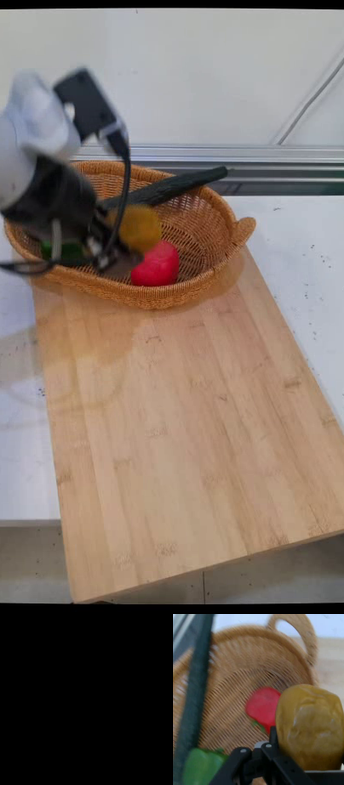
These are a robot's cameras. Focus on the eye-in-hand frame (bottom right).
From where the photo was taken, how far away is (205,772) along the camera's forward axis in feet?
1.08

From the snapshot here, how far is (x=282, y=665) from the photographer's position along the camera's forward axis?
15.86 inches

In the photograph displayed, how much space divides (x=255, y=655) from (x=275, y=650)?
0.154ft

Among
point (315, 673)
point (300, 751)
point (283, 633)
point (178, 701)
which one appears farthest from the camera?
point (178, 701)

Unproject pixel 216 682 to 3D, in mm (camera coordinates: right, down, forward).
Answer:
(-85, -34, 439)

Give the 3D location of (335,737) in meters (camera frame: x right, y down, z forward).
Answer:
(0.048, 0.024, 0.133)

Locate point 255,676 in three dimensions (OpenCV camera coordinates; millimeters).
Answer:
(-6, -46, 424)

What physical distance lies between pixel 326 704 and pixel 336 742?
0.080ft

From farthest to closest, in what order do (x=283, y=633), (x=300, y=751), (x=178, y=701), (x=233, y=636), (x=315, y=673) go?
(x=178, y=701)
(x=233, y=636)
(x=283, y=633)
(x=315, y=673)
(x=300, y=751)

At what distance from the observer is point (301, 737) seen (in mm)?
132

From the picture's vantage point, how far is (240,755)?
0.13 m

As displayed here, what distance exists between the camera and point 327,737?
0.13 metres

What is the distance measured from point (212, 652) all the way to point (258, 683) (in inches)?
4.09

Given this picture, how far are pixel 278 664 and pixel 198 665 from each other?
0.471ft

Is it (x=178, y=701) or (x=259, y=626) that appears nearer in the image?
(x=259, y=626)

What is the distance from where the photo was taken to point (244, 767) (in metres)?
0.12

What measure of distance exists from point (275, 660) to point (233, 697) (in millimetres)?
109

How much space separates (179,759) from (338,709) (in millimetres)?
303

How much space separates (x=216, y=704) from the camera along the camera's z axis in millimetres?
429

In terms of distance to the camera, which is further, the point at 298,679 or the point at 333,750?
the point at 298,679

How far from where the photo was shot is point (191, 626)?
686 mm

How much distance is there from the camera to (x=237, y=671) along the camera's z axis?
43.6cm

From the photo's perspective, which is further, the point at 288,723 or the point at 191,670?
the point at 191,670
